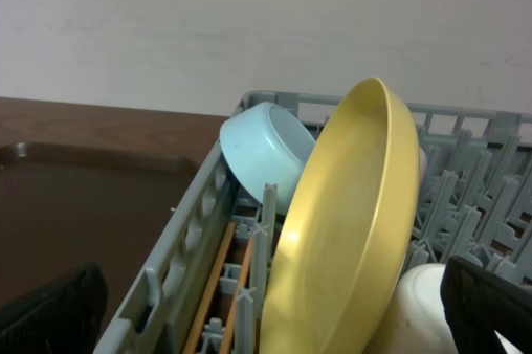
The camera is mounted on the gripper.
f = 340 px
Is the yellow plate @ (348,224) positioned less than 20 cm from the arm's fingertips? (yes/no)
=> yes
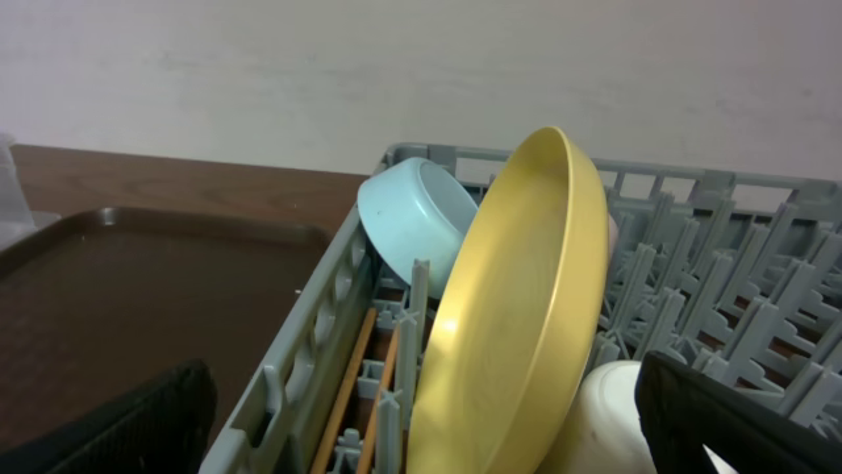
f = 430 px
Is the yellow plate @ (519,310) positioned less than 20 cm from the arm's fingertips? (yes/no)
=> yes
